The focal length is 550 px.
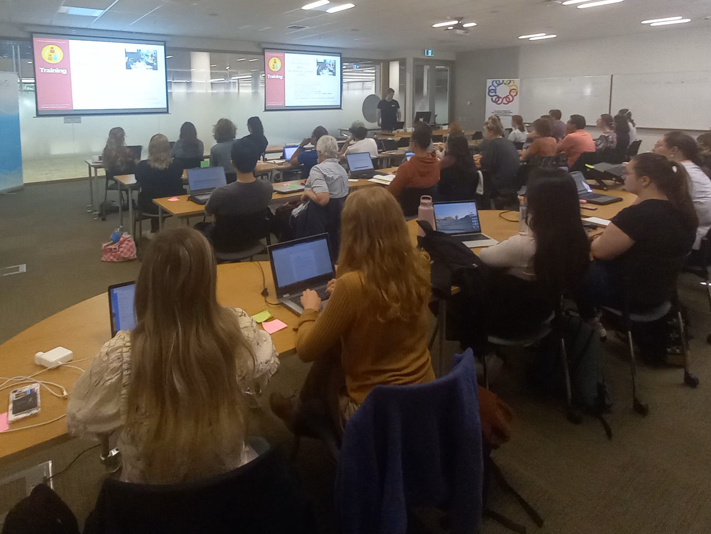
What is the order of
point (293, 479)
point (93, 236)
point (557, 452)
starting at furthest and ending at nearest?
1. point (93, 236)
2. point (557, 452)
3. point (293, 479)

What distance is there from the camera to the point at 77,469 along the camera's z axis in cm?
229

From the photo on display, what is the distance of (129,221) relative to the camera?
6343 mm

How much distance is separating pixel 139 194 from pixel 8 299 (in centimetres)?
185

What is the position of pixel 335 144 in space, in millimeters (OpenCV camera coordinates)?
(-199, -1147, 5183)

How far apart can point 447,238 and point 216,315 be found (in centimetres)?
159

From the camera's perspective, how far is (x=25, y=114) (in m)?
9.19

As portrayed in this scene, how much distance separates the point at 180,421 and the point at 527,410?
2152 mm

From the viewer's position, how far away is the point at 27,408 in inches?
57.7

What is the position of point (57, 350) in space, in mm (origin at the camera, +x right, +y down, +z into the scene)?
(-996, 277, 1755)

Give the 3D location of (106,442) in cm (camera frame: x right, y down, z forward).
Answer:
(-88, 62, 187)

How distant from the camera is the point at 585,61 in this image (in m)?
12.6

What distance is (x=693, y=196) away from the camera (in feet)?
12.6

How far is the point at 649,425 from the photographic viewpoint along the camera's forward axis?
2846 millimetres

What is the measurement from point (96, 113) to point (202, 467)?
28.0ft

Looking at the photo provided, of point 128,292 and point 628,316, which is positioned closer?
point 128,292

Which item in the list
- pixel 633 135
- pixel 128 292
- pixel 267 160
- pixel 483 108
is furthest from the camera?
pixel 483 108

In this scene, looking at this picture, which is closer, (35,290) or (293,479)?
(293,479)

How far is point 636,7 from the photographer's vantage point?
27.5ft

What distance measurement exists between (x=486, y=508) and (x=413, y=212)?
2994 millimetres

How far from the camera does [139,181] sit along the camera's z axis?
218 inches

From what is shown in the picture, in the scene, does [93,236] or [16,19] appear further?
[16,19]

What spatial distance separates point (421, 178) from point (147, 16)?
5674mm
